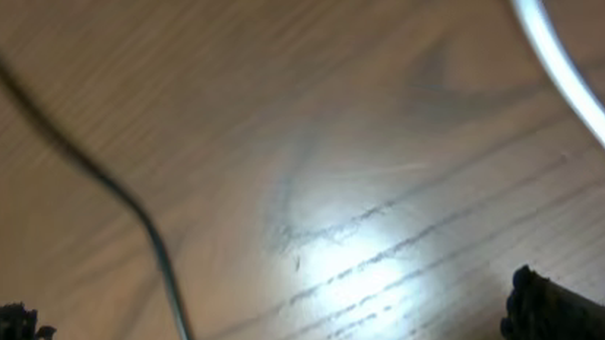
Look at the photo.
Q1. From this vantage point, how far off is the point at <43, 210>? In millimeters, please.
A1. 254mm

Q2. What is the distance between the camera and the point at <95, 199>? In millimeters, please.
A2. 249mm

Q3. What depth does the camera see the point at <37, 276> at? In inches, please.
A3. 10.5in

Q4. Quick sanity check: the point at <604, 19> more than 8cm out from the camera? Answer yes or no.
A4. Yes

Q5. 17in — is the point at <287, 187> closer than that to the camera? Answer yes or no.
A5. Yes

